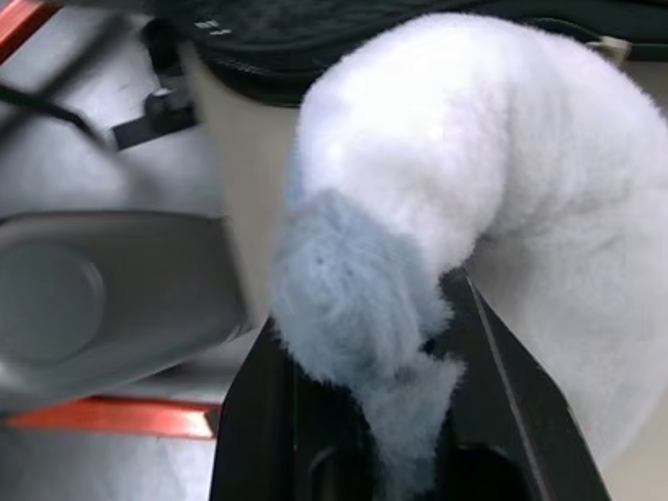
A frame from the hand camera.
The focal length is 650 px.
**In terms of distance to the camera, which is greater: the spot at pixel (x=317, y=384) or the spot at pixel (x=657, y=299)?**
spot at pixel (x=657, y=299)

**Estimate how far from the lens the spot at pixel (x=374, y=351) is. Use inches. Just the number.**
2.5

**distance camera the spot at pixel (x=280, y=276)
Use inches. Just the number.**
2.6

